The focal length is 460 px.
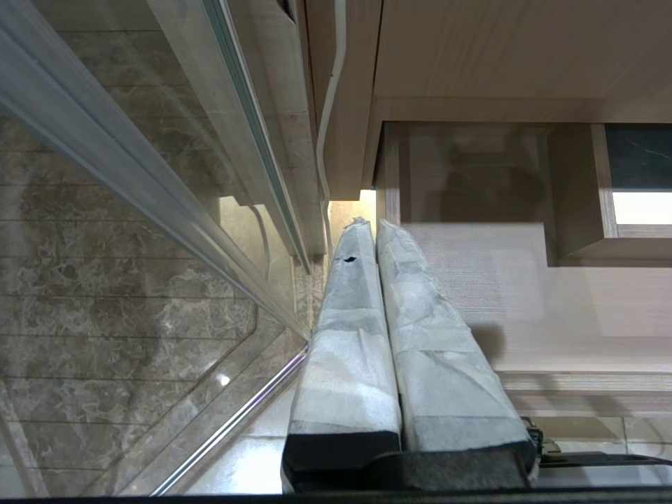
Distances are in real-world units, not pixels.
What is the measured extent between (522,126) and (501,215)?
126 mm

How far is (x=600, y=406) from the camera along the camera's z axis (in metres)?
0.41

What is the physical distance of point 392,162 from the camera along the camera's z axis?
1.778 feet

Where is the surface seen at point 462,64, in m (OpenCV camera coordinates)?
(0.108, -0.161, 0.394)

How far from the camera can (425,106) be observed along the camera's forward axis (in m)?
0.47

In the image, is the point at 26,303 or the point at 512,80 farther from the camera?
the point at 26,303

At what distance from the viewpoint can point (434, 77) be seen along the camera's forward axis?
1.349ft

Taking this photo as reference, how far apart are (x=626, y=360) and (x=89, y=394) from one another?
2.750ft

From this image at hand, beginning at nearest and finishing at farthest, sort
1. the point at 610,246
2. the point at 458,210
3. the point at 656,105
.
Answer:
the point at 656,105, the point at 610,246, the point at 458,210

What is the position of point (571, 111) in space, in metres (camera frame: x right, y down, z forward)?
(0.246, -0.147, 0.478)

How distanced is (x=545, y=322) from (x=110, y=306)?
0.72 meters

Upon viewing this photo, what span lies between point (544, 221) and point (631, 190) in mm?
107

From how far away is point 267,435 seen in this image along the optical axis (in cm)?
78.6

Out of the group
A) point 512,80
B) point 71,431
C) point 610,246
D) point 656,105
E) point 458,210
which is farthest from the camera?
point 71,431

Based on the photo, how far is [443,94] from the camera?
1.441ft

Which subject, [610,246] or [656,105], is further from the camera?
[610,246]

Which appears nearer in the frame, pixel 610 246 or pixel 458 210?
pixel 610 246

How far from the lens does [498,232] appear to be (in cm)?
62.7

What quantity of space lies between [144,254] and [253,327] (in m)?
0.25

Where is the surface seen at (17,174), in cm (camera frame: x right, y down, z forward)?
(-62.7, -15.2, 88.5)

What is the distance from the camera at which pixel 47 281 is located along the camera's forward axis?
828 mm

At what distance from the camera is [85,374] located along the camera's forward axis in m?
0.79

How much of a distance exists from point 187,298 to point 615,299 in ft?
2.24
